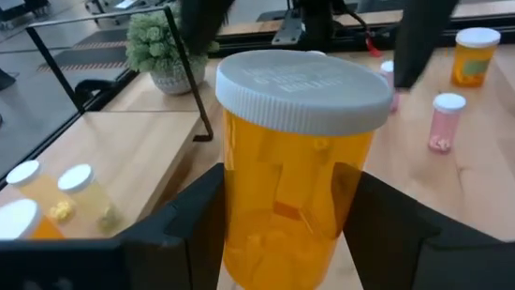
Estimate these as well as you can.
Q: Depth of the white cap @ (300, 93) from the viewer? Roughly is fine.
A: Its depth is about 6 cm.
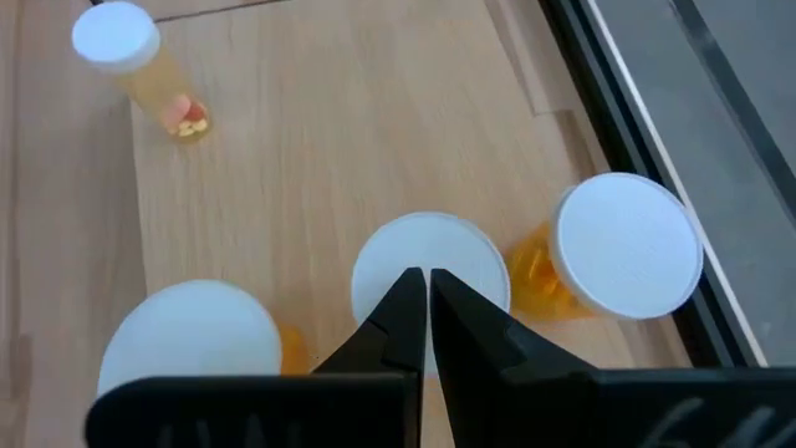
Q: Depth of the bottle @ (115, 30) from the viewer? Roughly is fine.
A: Its depth is about 14 cm.
